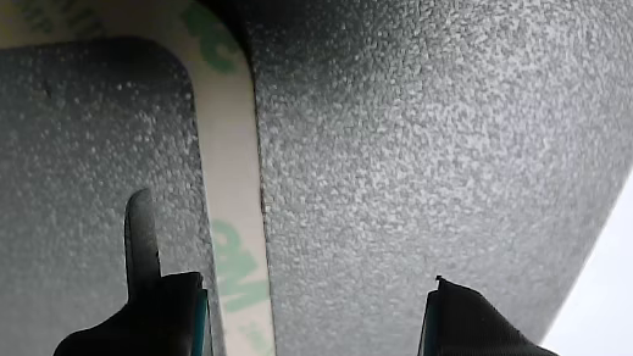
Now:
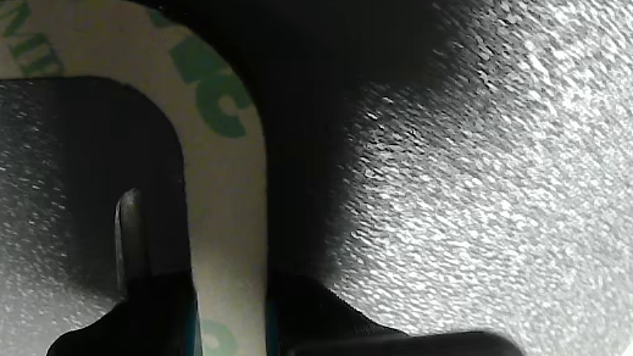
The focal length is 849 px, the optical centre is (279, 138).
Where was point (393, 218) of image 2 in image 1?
[363, 163]
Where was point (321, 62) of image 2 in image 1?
[298, 44]
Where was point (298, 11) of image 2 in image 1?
[279, 7]
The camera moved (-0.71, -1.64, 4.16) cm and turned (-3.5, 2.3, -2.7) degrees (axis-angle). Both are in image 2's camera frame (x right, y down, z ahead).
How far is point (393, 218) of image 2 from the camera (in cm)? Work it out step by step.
Match in image 1: (363, 163)
Lens distortion: small
Corrected for the turn = (363, 163) rotated by (3.5, -2.3, 2.7) degrees = (329, 114)
Shift in y = 114 - 218 = -104 px
Pixels from centre = 114 - 138 = -24 px
Depth = (focal length * move down - pixels from centre * move ahead) / shift = (849 * (-1.64) - (-24) * 4.16) / (-104) = (-1392.36 - (-99.84)) / (-104) = -1292.52 / (-104) = 12.4 cm
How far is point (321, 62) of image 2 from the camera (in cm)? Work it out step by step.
Match in image 1: (298, 44)
Lens distortion: small
Corrected for the turn = (298, 44) rotated by (3.5, -2.3, 2.7) degrees = (270, -9)
Shift in y = -9 - 62 = -71 px
Pixels from centre = -9 - 138 = -147 px
Depth = (focal length * move down - pixels from centre * move ahead) / shift = (849 * (-1.64) - (-147) * 4.16) / (-71) = (-1392.36 - (-611.52)) / (-71) = -780.84 / (-71) = 11.0 cm
